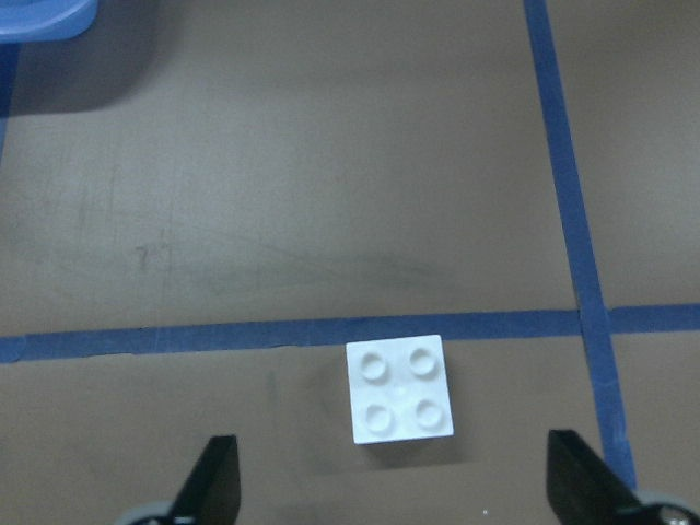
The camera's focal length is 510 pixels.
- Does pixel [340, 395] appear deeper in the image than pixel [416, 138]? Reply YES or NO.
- NO
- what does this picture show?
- a white toy brick with four studs sits on a brownish-grey surface marked with blue tape, with the dark tips of a gripper at the bottom edge.
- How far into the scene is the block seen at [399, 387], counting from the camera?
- It's 16.5 cm away.
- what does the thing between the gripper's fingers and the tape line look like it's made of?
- hard, shiny plastic
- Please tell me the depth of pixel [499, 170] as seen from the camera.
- Looks like 20.7 cm.
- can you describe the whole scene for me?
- the camera looks down at a dull brownish-grey surface with strips of blue tape crossing on the right, and a white studded brick sits against the horizontal strip. two dark gripper fingers poke in from the bottom, and part of a blue rounded object shows in the top left corner, with a shadow beside it.
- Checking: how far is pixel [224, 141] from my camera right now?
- About 21.4 cm.
